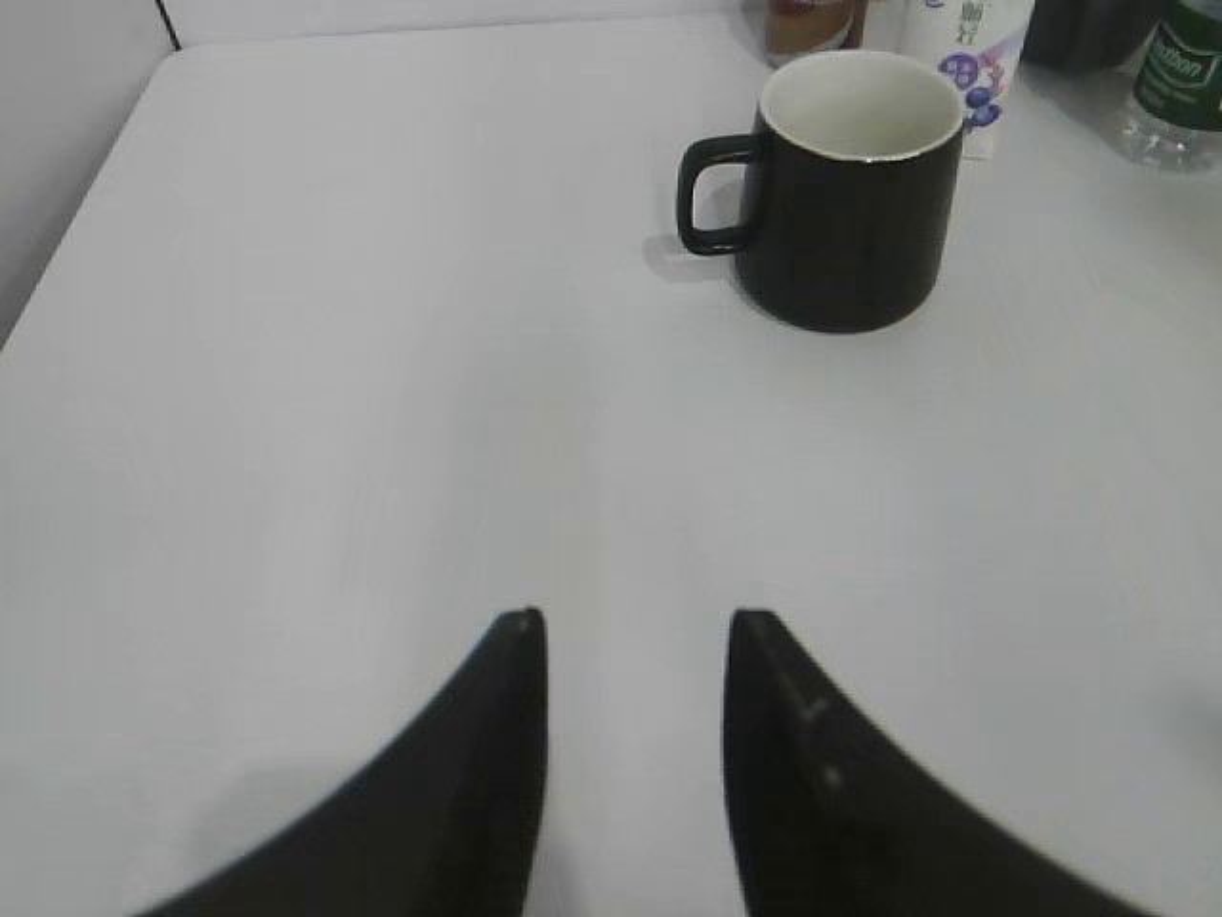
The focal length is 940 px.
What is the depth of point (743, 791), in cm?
10.3
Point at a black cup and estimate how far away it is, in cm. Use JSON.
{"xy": [871, 182], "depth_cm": 35.2}
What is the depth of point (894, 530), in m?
0.34
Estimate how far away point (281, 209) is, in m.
0.48
